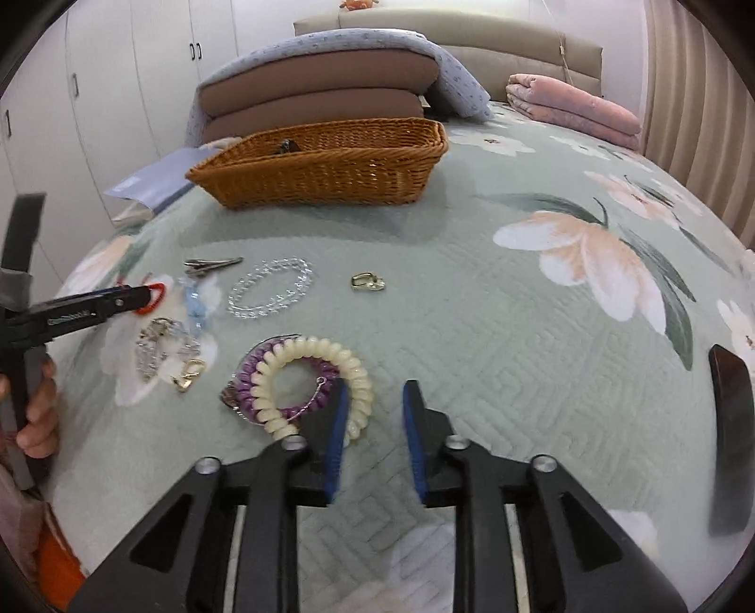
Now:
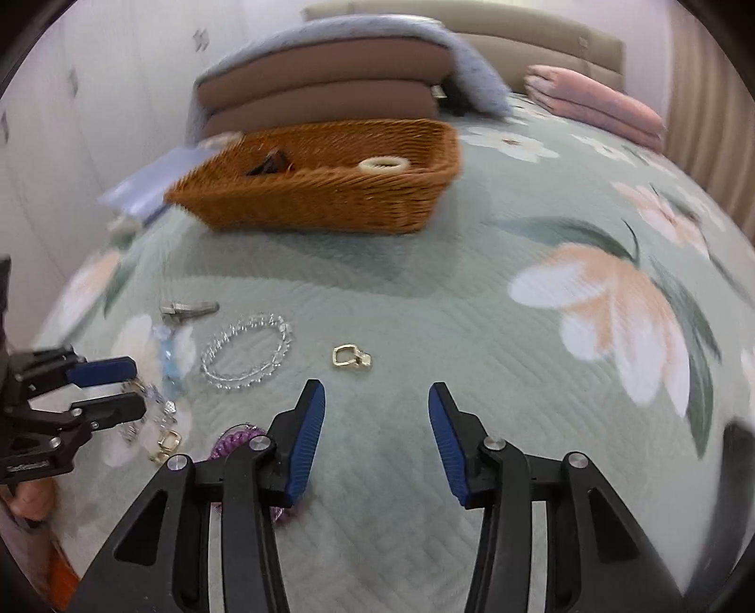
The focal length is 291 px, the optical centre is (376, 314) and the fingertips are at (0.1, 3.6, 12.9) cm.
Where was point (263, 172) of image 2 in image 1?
[282, 152]
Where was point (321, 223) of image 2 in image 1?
[331, 196]
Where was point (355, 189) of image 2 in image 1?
[363, 162]
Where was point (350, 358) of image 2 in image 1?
[367, 282]
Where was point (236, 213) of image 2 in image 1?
[254, 189]
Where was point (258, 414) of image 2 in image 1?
[287, 329]
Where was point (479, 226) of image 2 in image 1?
[466, 198]
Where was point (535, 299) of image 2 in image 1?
[517, 245]
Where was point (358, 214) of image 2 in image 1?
[364, 186]
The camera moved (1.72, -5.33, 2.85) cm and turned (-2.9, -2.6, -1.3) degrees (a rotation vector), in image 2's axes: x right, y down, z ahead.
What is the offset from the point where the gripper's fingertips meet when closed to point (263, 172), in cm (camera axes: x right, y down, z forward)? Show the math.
In image 1: (282, 152)
Lens distortion: too large to triangulate
Depth ≈ 23.5 cm
Right of the camera ≈ -10.6 cm
Down from the camera ≈ -13.3 cm
From the fingertips = (right, down, depth) - fingertips = (-10.6, -13.3, 23.5) - (0.1, 3.6, 12.9) = (-10.7, -16.9, 10.6) cm
Between the fingers? no
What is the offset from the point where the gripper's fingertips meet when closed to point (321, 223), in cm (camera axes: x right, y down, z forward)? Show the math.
In image 1: (331, 196)
Lens distortion: too large to triangulate
Depth ≈ 23.0 cm
Right of the camera ≈ -4.5 cm
Down from the camera ≈ -7.6 cm
From the fingertips = (right, down, depth) - fingertips = (-4.5, -7.6, 23.0) - (0.1, 3.6, 12.9) = (-4.6, -11.2, 10.1) cm
Between the fingers? no
